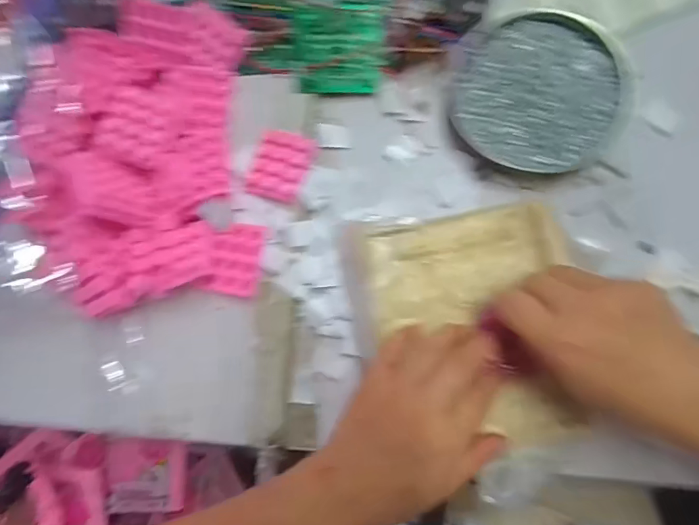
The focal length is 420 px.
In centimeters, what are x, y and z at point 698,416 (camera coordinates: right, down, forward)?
(19.2, 8.5, 22.8)

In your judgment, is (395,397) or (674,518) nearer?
(395,397)

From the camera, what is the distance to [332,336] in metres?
0.35

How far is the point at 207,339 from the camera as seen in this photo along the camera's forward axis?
351 mm

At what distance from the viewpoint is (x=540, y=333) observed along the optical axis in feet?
0.84

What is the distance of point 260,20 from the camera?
385mm

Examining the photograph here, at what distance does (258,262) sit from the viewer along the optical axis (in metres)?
0.35

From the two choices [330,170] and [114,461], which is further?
[114,461]

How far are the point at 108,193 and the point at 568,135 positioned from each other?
0.36 meters

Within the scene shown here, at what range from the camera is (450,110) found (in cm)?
36.9

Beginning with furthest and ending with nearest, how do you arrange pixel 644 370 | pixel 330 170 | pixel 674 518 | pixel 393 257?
pixel 674 518 > pixel 330 170 > pixel 393 257 > pixel 644 370

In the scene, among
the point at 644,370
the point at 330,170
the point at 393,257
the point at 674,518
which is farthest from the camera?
the point at 674,518

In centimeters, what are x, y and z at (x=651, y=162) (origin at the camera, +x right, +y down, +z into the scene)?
(24.3, -7.9, 34.5)

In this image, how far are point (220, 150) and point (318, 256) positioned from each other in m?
0.12

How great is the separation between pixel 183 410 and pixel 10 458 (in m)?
0.60

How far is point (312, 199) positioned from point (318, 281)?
0.232ft

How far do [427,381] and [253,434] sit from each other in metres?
0.15

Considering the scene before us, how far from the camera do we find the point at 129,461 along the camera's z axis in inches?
26.04

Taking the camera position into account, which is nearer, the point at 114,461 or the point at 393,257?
the point at 393,257

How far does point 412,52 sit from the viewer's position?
1.207 feet

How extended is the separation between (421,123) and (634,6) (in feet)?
0.65

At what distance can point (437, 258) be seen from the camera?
1.081 ft

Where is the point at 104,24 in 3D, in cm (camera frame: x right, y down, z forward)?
(-21.3, -20.6, 37.9)
